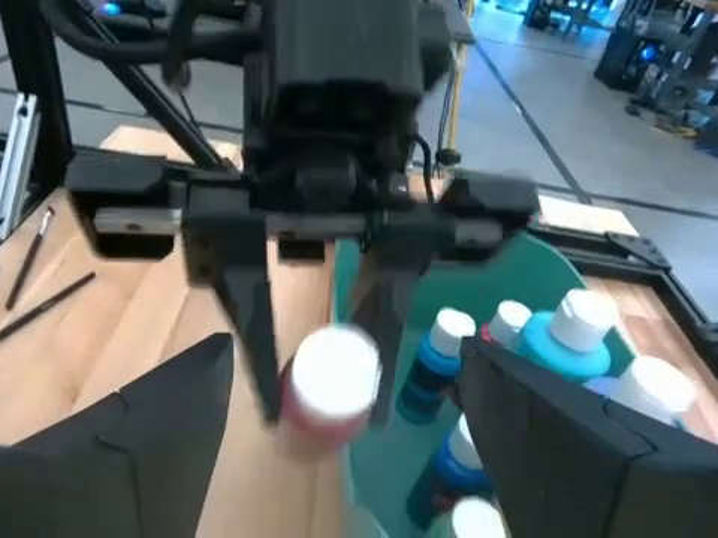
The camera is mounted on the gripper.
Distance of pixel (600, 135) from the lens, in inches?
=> about 141.8in
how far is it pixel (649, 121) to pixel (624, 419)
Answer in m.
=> about 4.720m
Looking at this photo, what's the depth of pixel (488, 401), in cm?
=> about 9.4cm
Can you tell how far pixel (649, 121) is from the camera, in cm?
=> about 406.0cm
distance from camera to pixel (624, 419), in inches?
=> about 2.8in
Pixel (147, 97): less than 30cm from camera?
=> no
